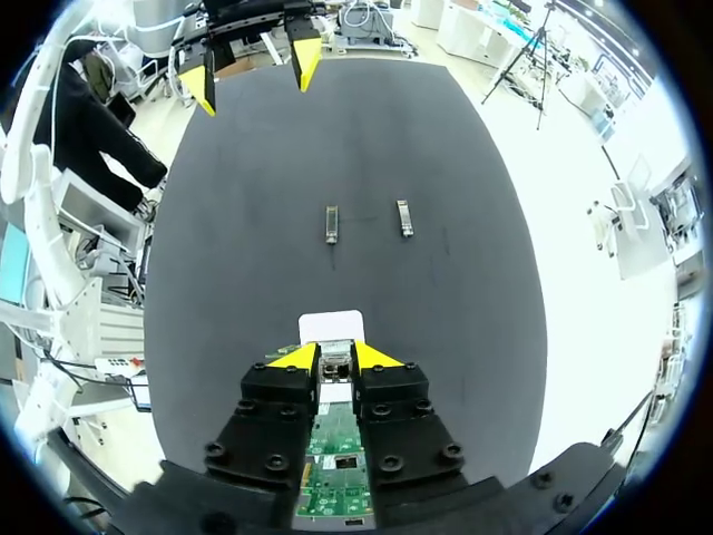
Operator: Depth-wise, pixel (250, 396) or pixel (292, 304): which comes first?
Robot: pixel (250, 396)
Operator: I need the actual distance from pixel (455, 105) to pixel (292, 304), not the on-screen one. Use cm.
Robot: 52.6 cm
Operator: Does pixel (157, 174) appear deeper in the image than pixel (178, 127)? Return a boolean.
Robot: false
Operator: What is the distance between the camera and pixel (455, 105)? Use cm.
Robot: 40.2 cm
